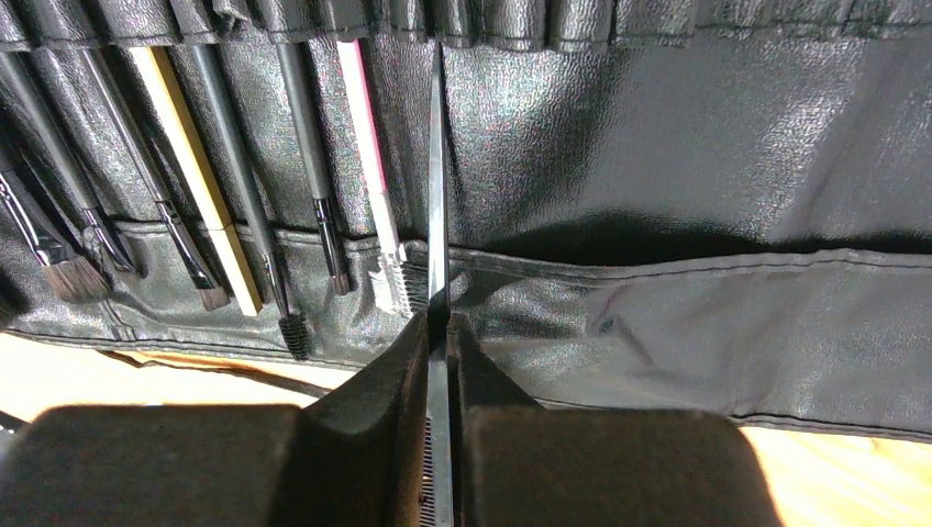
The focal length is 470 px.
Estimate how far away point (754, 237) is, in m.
0.128
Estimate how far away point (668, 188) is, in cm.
12.4
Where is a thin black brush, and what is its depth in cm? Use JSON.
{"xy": [208, 286], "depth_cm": 18.2}
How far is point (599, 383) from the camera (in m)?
0.170
